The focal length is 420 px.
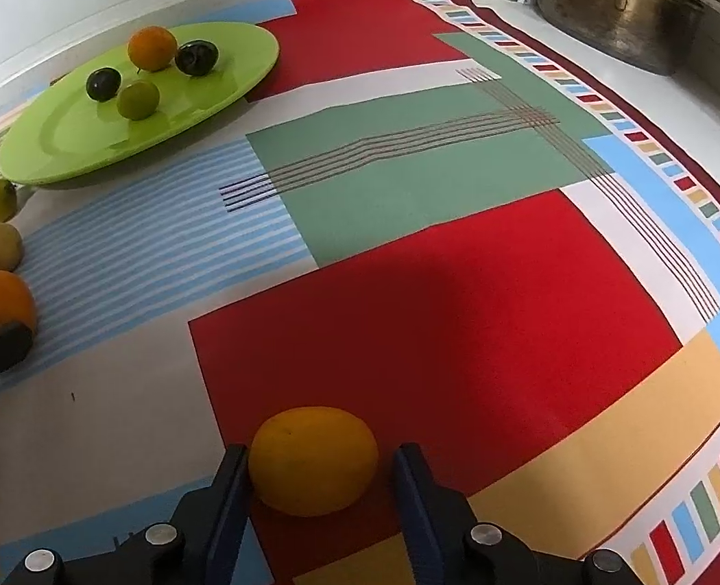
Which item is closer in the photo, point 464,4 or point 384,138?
point 384,138

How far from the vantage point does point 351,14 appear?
1.102ft

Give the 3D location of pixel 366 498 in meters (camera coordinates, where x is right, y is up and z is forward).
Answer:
(0.003, -0.062, 0.117)

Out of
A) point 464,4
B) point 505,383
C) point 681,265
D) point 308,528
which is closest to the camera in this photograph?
point 308,528

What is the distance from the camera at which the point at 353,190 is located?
193 millimetres

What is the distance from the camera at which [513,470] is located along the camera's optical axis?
0.398ft

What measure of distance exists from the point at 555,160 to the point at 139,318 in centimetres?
22.5

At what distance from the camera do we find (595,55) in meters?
0.333

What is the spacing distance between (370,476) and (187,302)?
99mm

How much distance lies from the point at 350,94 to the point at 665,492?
0.263 m

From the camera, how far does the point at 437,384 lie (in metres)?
0.139

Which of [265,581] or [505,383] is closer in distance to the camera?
[265,581]

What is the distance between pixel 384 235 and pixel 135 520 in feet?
0.475

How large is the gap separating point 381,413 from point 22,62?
439mm

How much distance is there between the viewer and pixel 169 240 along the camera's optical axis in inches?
6.91

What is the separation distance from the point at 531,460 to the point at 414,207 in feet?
0.382

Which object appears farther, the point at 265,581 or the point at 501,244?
the point at 501,244

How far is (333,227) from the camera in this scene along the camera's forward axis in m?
0.179

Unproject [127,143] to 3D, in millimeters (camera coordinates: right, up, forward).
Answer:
(-132, 91, 209)

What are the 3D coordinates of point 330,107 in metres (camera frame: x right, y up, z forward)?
(-0.015, 0.112, 0.237)

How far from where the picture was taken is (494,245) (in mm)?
175

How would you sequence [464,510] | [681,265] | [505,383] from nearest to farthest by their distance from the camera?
[464,510]
[505,383]
[681,265]

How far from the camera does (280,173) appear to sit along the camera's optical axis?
0.201 m
